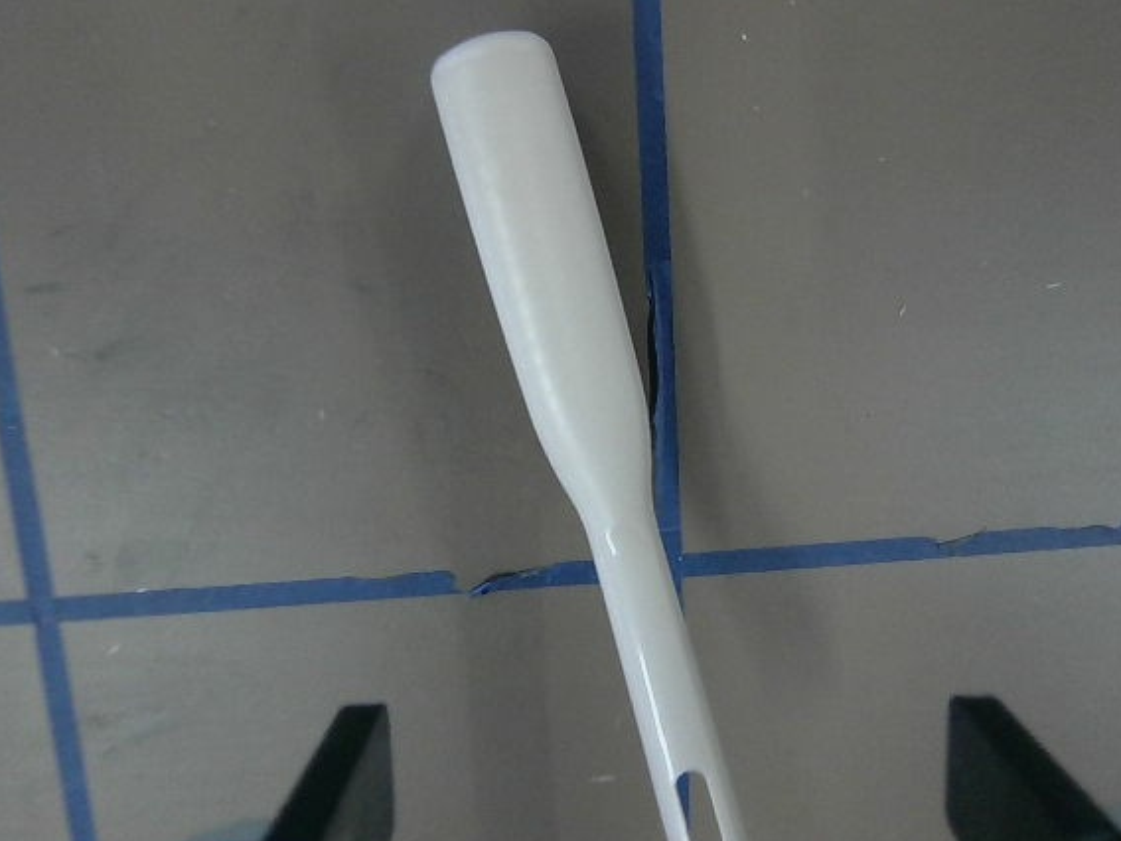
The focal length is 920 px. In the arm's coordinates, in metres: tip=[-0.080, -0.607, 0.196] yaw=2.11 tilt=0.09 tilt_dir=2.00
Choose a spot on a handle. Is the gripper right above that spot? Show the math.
Handle: at (506, 119)
Going straight down, the gripper lands at: (600, 527)
Error right in the picture ≈ -0.025 m
Error up in the picture ≈ 0.128 m
Picture right, in the arm's axes = (cos(yaw), sin(yaw)) = (cos(2.11), sin(2.11)) = (-0.513, 0.858)
Picture up, in the arm's axes = (-sin(yaw), cos(yaw)) = (-0.858, -0.513)
Move = error right · picture right + error up · picture up = -0.025 · (-0.513, 0.858) + 0.128 · (-0.858, -0.513) = (-0.097, -0.087) m
New position = tip + move = (-0.080, -0.607) + (-0.097, -0.087) = (-0.177, -0.694) m
Distance to move = √((-0.097)² + (-0.087)²) = 0.130 m
Lined up (within 0.02 m)? 0.130 ≥ 0.02, so no
